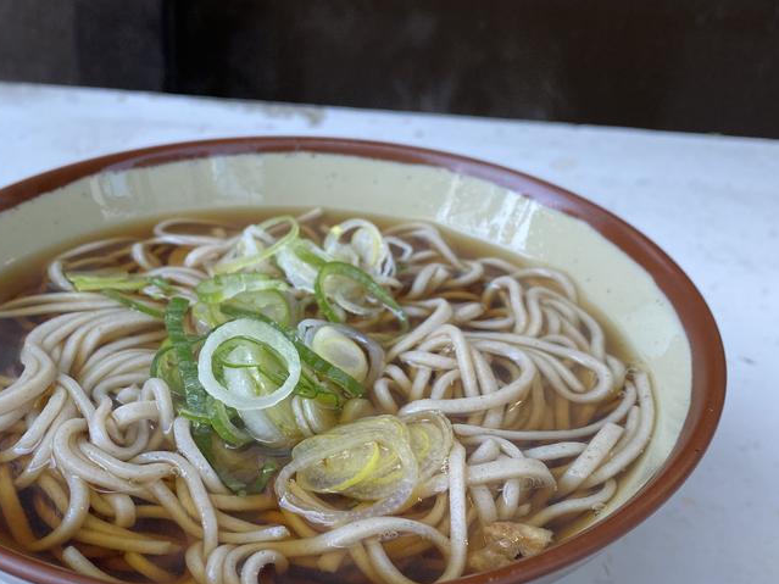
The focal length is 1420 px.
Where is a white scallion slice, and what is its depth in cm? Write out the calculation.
Location: (249, 365)
Opposite edges: (198, 360), (300, 371)
Apparent size = √((300 - 198)² + (371 - 360)²) = 103 px
True size ≈ 2.4 cm
Distance from the camera = focal length · true size / apparent size = 1420 · 2.4 / 103 = 33.1 cm
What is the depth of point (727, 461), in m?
0.358
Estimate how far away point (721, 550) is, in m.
0.331
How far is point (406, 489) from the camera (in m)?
0.319
